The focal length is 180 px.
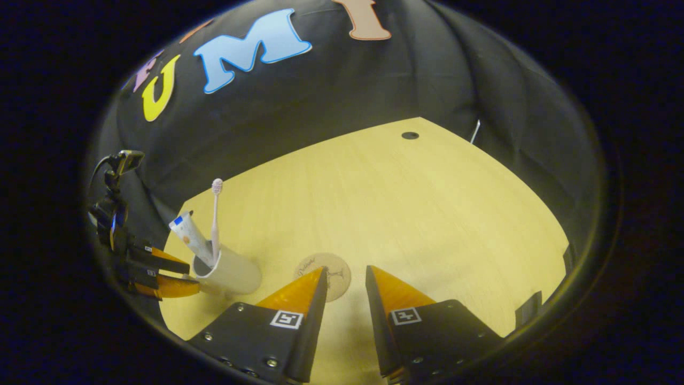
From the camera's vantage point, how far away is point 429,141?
44.1 cm

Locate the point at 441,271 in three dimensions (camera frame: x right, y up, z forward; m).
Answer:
(0.144, -0.123, 0.198)

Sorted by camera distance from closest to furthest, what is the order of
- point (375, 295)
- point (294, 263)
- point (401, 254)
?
point (375, 295) < point (401, 254) < point (294, 263)

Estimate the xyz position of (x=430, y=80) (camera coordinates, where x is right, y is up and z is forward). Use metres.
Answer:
(0.319, 0.477, 0.421)

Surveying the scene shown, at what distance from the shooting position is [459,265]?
193mm

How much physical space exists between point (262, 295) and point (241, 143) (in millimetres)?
539

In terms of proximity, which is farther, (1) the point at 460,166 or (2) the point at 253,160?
(2) the point at 253,160

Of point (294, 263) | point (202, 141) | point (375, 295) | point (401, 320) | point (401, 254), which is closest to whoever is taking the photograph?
point (401, 320)

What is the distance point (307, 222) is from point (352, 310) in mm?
206

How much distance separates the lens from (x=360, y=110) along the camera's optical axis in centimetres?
53.0

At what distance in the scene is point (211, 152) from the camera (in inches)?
18.83

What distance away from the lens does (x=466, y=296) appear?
0.153 metres

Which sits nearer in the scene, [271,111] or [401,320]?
[401,320]

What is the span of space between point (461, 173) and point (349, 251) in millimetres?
309

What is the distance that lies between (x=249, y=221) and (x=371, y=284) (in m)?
0.364

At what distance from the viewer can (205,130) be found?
408 mm

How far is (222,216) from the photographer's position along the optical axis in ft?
1.392

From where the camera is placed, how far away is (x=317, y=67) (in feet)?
1.236

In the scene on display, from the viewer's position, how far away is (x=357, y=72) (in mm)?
412

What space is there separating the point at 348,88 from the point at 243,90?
0.338 metres

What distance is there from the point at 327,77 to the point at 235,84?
0.293m

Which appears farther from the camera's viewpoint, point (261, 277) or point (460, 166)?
point (460, 166)

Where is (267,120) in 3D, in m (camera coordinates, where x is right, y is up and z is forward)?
(-0.248, 0.283, 0.473)
